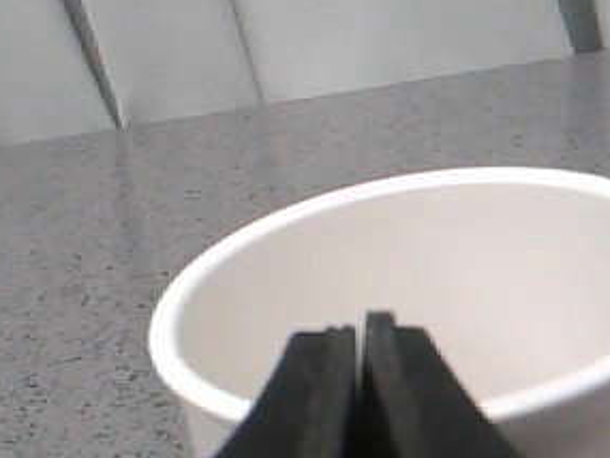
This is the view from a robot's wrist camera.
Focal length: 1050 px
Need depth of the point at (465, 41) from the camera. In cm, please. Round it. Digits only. 62
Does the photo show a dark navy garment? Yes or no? no
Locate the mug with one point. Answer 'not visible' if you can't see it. (452, 332)
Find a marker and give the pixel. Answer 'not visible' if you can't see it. not visible
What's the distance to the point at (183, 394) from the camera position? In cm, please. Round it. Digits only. 16
